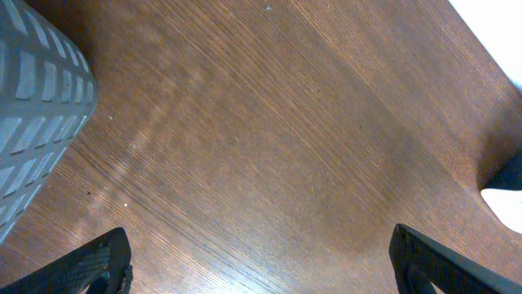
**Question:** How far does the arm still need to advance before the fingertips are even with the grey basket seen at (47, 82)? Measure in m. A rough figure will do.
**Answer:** The along-axis distance from the fingertips to the grey basket seen at (47, 82) works out to 0.07 meters.

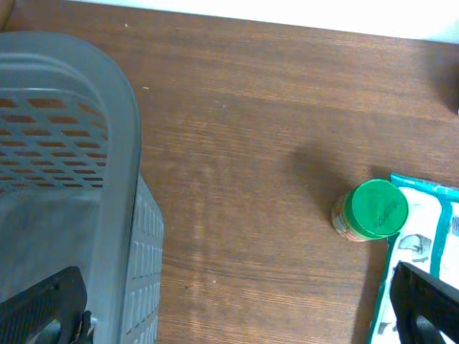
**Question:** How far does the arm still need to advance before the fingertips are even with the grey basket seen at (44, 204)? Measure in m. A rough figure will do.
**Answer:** The along-axis distance from the fingertips to the grey basket seen at (44, 204) works out to 0.28 meters.

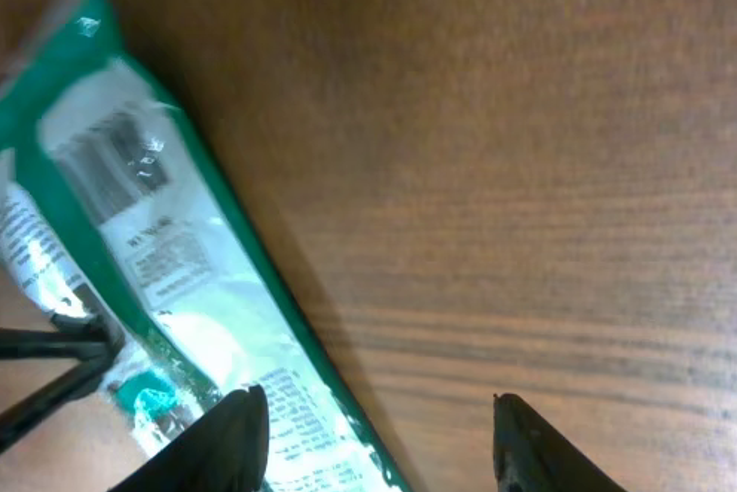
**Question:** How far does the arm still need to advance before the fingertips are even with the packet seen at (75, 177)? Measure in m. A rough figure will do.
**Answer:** The along-axis distance from the fingertips to the packet seen at (75, 177) works out to 0.11 meters.

